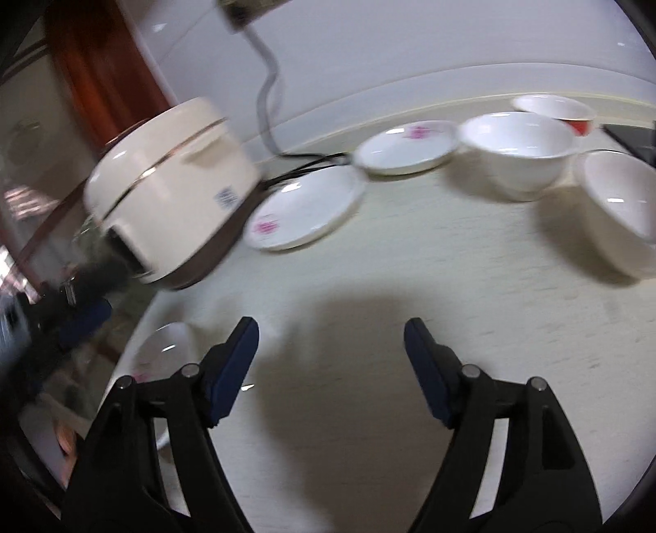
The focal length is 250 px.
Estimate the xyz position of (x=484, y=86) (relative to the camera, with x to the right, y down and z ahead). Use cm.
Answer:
(23.4, -25.9, 25.7)

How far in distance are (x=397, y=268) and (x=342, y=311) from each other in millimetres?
53

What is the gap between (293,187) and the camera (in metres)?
0.34

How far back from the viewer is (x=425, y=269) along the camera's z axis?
17.6 cm

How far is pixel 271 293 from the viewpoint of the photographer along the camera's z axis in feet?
0.76

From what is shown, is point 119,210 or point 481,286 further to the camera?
point 119,210

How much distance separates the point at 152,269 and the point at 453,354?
0.34 metres

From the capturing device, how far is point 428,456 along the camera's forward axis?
9.0 cm

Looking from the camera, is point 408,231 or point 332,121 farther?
point 332,121

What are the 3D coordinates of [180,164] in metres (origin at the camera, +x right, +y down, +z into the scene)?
(-0.179, -0.115, 0.250)

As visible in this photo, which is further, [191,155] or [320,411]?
[191,155]

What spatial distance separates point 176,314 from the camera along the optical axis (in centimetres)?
28.8

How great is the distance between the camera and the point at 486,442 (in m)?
0.04

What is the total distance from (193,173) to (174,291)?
0.19 metres

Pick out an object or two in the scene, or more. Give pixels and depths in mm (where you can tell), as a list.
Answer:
- pale counter (410, 287): 171 mm
- red-marked bowl (554, 113)

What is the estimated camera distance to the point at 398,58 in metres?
0.27

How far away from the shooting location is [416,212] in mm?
223

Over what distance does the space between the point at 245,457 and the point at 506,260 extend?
0.23m
